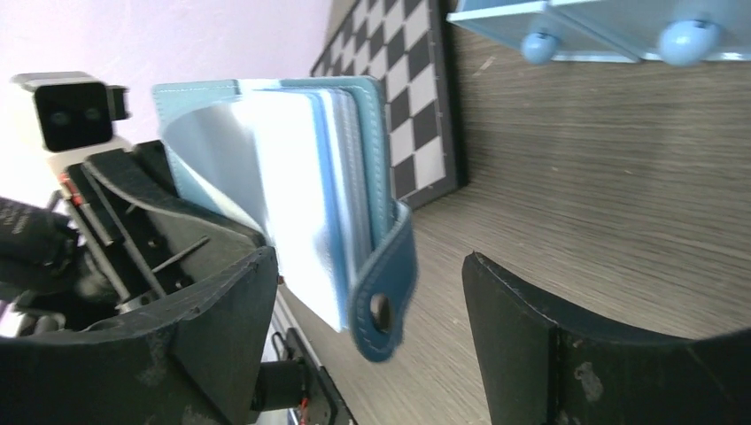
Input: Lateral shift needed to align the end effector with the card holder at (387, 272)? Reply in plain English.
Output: Lining my fingers up with the card holder at (387, 272) takes a sideways move of 7 millimetres right.
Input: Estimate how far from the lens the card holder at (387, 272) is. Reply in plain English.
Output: The card holder at (387, 272) is at a depth of 137 millimetres.
